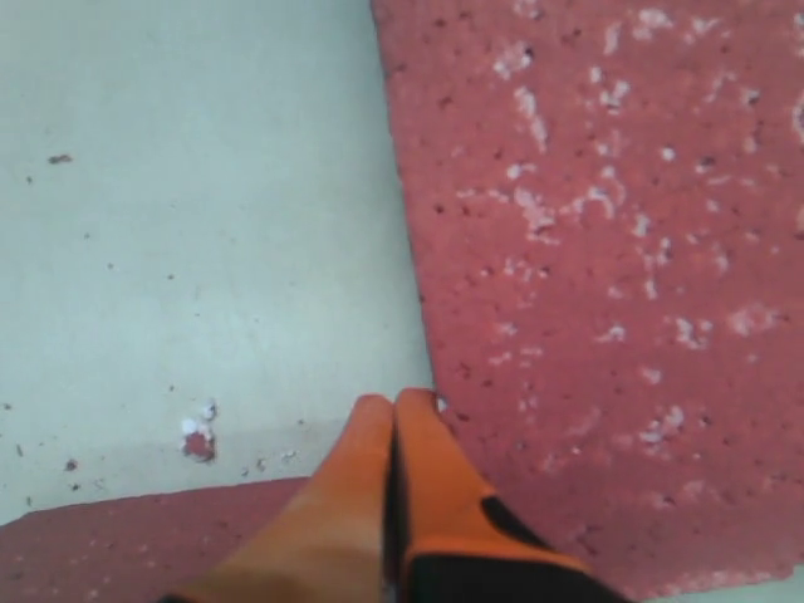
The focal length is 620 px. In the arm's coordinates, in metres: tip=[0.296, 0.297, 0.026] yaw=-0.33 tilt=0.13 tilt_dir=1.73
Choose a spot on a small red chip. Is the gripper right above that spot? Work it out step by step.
Small red chip: pixel (199, 439)
Where the gripper would land: (404, 372)
Offset right in the image ≈ -0.052 m
Offset up in the image ≈ -0.020 m
Image right, in the arm's axes = (cos(yaw), sin(yaw)) = (cos(-0.33), sin(-0.33)) = (0.946, -0.324)
Image up, in the arm's axes = (-sin(yaw), cos(yaw)) = (0.324, 0.946)
Move = offset right * image right + offset up * image up = -0.052 * (0.946, -0.324) + (-0.020) * (0.324, 0.946) = (-0.056, -0.002) m
Goal = tip + move = (0.296, 0.297) + (-0.056, -0.002) = (0.240, 0.295) m
Length of the move = sqrt((-0.056)^2 + (-0.002)^2) = 0.056 m
Lined up (within 0.02 m)? 0.056 >= 0.02, so no
